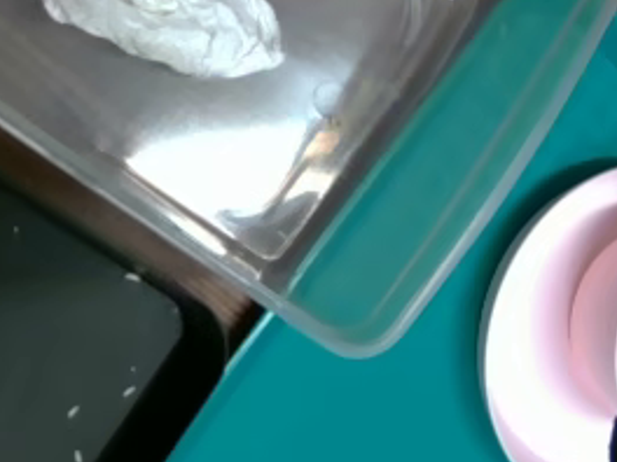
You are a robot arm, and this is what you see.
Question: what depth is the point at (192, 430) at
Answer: About 33.9 cm

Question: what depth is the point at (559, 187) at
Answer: About 40.5 cm

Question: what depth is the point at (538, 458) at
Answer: About 40.9 cm

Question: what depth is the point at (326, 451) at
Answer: About 37.8 cm

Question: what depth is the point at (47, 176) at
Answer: About 31.3 cm

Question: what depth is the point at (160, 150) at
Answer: About 32.7 cm

